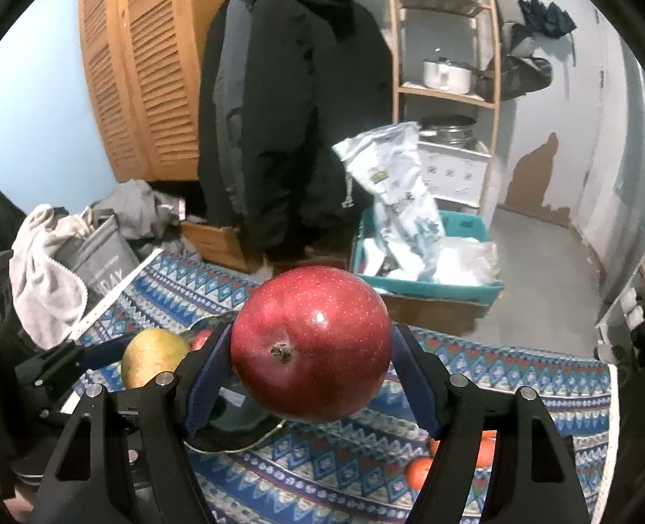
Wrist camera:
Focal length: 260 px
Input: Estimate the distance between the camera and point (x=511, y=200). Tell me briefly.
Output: 133.4 centimetres.
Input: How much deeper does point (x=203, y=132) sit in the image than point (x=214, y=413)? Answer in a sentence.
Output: I'd say 26.6 centimetres.
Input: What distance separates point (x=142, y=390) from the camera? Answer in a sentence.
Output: I'd say 6.2 centimetres.
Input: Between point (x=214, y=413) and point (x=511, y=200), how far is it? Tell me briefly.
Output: Somewhere around 181.7 centimetres.
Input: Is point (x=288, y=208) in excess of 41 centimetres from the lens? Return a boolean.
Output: true
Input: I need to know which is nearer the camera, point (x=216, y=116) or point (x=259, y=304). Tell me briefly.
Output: Point (x=259, y=304).
